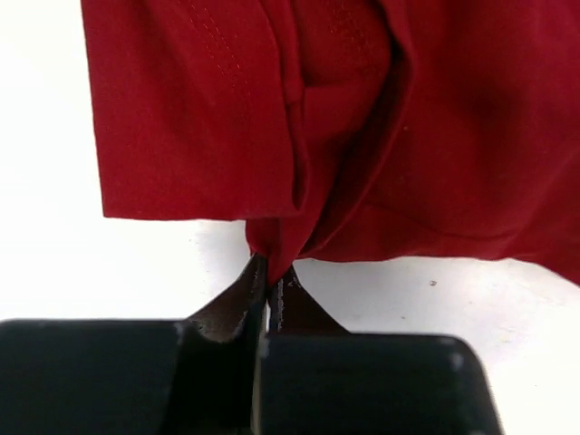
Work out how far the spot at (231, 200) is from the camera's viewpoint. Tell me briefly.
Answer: Estimated at 0.14 m.
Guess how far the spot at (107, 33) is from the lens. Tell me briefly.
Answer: 0.12 m, roughly.
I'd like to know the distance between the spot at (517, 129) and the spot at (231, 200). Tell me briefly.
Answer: 0.11 m or so.
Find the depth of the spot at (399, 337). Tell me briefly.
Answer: It's roughly 0.03 m from the lens.
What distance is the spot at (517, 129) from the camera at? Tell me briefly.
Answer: Looks like 0.13 m.
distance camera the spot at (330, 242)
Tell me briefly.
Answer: The depth is 0.15 m.
